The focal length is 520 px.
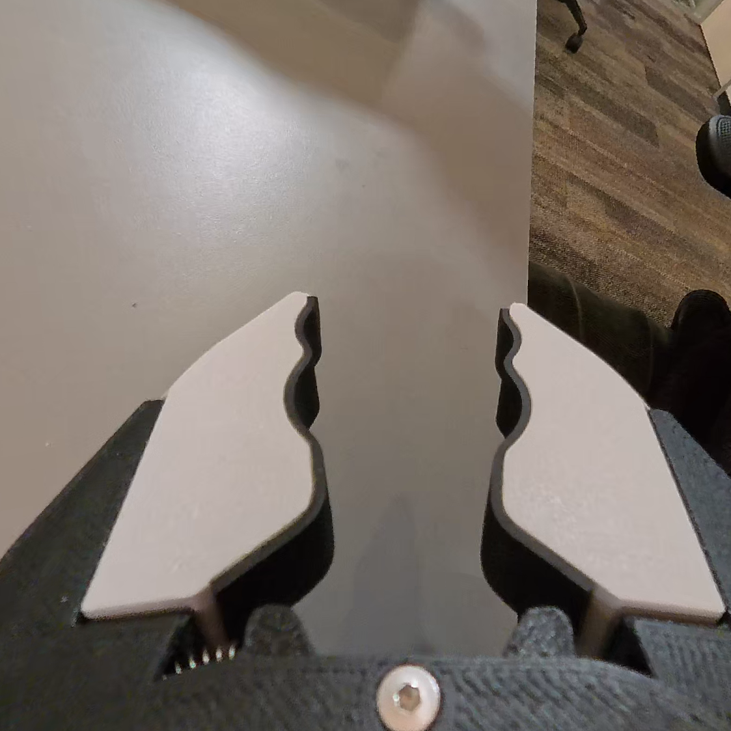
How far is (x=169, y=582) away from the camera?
68 mm

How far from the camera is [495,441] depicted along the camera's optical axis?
0.20 metres

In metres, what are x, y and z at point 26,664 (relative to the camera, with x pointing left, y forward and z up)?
(0.035, 0.062, -0.032)

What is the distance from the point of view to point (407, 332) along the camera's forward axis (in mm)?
205

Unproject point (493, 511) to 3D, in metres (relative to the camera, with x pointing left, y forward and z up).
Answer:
(-0.019, 0.073, -0.020)

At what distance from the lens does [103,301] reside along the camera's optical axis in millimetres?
166

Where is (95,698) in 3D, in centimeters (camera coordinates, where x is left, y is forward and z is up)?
(2.7, 5.8, -3.4)

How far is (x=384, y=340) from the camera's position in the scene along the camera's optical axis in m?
0.20

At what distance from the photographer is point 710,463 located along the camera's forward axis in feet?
0.25

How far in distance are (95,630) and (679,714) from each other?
6.2 cm

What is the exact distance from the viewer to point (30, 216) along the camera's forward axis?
16.9 centimetres

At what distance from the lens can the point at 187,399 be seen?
0.318ft

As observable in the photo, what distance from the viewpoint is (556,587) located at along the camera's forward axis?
2.59 inches
